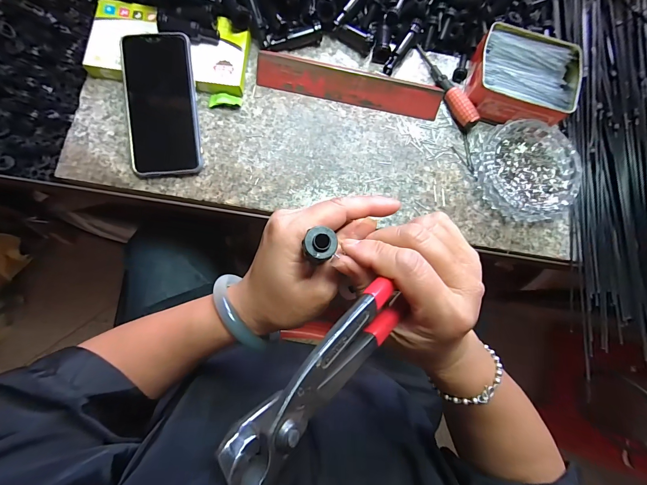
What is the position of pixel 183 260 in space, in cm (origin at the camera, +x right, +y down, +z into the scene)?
(-20.8, 2.8, 45.8)

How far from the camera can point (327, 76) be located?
1.232ft

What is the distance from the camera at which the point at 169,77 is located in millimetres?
346

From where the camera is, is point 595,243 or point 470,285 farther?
point 595,243

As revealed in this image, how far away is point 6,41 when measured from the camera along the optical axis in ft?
1.179

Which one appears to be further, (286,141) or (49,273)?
(49,273)

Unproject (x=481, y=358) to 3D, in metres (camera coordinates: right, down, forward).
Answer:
(0.119, 0.087, 0.231)

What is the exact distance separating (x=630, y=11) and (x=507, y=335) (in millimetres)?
1016

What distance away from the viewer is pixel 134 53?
34.7 centimetres

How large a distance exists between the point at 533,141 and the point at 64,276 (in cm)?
137.6

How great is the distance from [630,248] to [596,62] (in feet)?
0.847

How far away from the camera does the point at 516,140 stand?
0.392 metres

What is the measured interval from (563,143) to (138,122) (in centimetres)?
51.5

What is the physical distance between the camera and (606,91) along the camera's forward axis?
41.8 centimetres

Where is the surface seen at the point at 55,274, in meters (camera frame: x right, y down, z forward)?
(-0.918, 0.108, 1.052)

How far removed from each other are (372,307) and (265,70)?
0.348m

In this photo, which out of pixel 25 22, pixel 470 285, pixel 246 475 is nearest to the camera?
pixel 246 475

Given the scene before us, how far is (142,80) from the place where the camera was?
347 millimetres

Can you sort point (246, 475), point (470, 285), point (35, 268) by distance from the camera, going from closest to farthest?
point (246, 475) < point (470, 285) < point (35, 268)

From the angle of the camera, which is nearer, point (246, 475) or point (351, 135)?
point (246, 475)

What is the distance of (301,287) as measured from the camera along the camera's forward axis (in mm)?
187

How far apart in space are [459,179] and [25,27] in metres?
0.562

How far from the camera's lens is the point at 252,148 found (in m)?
0.372
